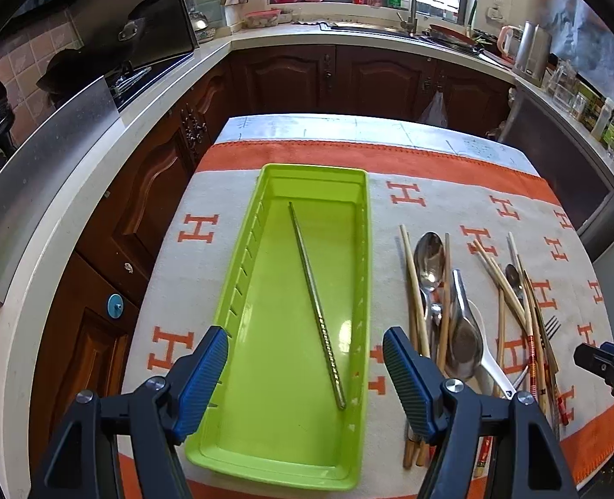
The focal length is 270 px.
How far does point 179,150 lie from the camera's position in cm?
50.4

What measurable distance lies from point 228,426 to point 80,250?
275 mm

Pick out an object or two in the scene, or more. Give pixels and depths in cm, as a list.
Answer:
- wooden chopsticks (417,315): 22.7 cm
- green tray (234,315): 21.7 cm

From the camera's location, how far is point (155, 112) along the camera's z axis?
14.17 inches

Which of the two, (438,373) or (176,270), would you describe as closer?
(438,373)

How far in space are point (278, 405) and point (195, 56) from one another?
2.652 ft

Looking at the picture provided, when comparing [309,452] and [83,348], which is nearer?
[309,452]

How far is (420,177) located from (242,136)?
0.983ft

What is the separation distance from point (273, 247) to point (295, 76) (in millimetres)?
784

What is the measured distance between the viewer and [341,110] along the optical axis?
0.894 m

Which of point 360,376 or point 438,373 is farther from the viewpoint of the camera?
point 360,376

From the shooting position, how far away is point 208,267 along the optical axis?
270 millimetres

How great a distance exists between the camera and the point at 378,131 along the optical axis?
1.422 ft

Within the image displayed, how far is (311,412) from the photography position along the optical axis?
186 mm

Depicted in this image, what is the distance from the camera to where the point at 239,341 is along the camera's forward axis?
0.726 ft

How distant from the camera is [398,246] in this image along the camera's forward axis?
11.13 inches

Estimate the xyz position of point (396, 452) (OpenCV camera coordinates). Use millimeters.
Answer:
(75, 165, 164)

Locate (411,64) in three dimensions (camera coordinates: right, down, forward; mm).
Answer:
(365, -650, 715)
